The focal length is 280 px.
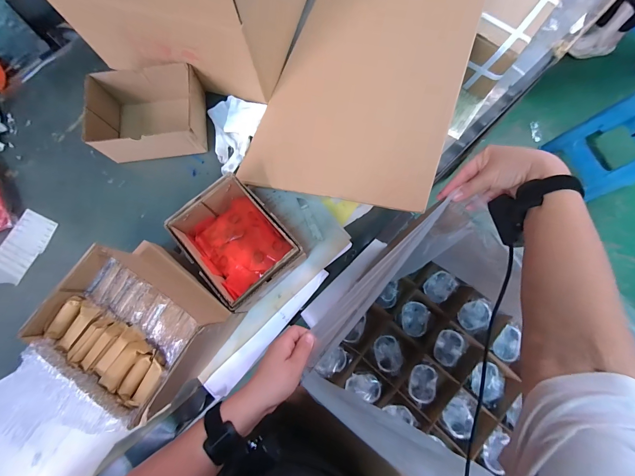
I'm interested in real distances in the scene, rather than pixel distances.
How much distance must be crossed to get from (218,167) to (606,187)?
1.563 metres

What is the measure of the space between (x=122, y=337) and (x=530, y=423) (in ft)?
1.496

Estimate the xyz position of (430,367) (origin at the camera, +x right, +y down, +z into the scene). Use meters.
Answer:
(0.246, 0.282, 0.611)

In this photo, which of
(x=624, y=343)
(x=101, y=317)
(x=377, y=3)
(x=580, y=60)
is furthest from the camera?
(x=580, y=60)

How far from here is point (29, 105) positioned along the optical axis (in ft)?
2.138

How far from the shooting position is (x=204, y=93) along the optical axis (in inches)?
24.05

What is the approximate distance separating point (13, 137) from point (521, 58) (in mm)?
1154

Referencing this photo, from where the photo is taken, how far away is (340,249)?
1.806 ft

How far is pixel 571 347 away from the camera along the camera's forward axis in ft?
0.787

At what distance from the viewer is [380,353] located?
0.621 metres

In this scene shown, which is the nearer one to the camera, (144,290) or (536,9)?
(144,290)

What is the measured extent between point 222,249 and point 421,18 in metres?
0.563

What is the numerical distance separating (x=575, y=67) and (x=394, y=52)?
1433 mm

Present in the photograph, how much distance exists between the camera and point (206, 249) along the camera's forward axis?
1.798ft

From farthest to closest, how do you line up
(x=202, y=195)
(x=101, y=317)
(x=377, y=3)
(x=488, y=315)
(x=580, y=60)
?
(x=580, y=60) > (x=488, y=315) > (x=377, y=3) > (x=202, y=195) > (x=101, y=317)

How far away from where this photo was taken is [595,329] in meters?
0.234

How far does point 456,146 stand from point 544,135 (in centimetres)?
118.8

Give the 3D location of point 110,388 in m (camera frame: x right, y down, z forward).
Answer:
(-0.265, 0.192, 0.360)

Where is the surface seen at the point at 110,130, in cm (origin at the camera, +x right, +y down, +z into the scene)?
(-42.8, -22.2, 58.3)

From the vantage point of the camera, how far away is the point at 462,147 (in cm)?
59.7

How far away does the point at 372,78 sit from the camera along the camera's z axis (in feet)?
1.576

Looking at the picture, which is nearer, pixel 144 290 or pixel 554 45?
pixel 144 290

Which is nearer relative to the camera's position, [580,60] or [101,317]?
[101,317]
